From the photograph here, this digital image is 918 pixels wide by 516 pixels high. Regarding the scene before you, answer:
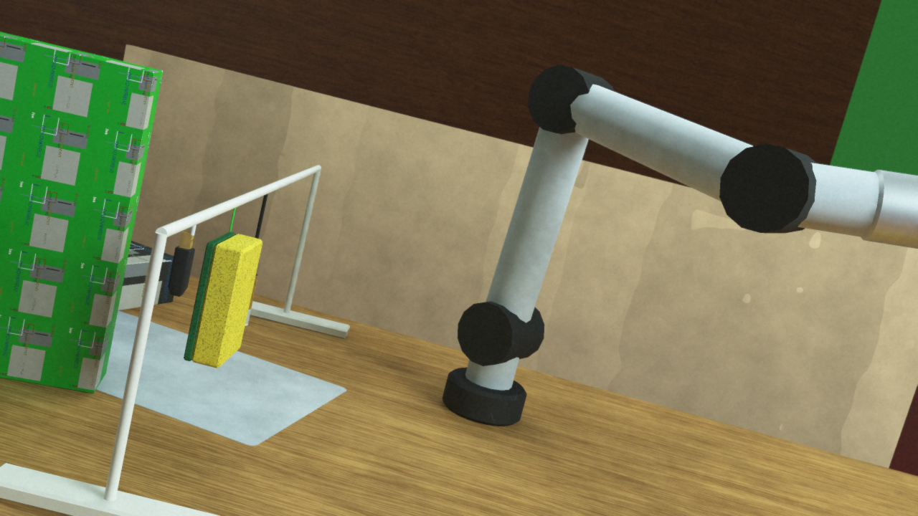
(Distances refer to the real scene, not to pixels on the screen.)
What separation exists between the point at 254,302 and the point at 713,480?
0.59 metres

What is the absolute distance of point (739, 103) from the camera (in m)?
5.25

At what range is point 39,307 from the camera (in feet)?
2.64

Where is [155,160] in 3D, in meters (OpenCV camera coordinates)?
(-0.483, -0.156, 1.519)

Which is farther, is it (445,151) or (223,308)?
(445,151)

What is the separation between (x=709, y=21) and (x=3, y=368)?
15.518 feet

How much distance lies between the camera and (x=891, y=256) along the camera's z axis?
1397mm

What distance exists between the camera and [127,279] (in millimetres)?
1066

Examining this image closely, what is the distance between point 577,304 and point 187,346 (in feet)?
2.70

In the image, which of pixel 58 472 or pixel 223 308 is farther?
pixel 223 308

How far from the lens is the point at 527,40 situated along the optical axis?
4.57m

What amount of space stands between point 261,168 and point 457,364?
0.52m

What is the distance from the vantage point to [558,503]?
84.4cm

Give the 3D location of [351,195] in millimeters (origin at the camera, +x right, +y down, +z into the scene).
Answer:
(-167, -98, 1487)

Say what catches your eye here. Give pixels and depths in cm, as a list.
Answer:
- sponge [222,299]: 73.6 cm

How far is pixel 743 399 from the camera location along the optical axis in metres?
1.45

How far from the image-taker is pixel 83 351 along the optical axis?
0.82 metres

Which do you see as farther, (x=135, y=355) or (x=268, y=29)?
(x=268, y=29)
